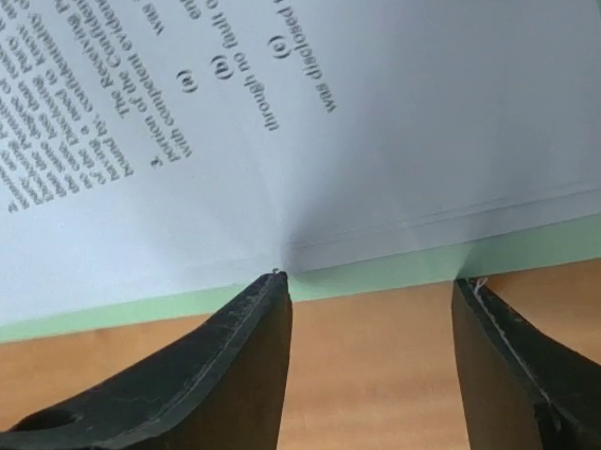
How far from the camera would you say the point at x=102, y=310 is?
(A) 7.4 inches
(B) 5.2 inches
A
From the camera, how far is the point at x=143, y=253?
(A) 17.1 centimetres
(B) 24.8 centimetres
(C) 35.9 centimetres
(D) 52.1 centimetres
A
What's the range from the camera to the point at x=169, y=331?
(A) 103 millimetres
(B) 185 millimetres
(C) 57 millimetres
B
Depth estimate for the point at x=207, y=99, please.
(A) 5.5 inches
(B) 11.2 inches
A
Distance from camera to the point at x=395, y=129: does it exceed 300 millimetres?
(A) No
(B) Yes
A
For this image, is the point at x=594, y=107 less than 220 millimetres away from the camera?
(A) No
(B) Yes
B
